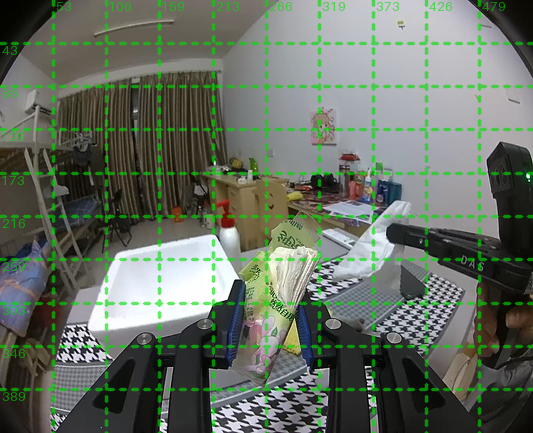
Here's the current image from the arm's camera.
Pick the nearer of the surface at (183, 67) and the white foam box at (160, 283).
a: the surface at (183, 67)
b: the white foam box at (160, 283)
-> b: the white foam box at (160, 283)
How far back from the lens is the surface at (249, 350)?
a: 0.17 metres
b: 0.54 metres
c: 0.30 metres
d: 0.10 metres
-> d: 0.10 metres
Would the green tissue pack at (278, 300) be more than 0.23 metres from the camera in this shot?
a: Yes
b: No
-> b: No
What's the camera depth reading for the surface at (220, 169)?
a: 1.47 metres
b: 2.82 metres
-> b: 2.82 metres
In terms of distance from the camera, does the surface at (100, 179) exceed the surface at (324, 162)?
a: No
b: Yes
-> b: Yes
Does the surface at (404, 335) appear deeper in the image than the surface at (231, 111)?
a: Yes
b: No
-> b: No
